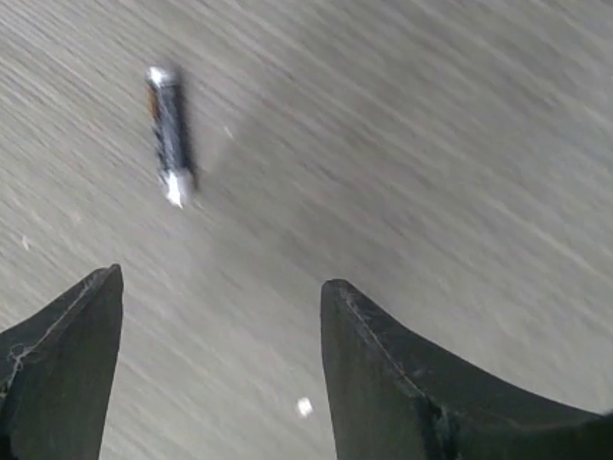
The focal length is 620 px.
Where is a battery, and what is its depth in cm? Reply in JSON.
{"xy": [179, 178], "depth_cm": 20.1}
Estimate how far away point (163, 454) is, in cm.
22.8
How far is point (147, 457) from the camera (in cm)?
23.0
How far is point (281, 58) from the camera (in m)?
0.192
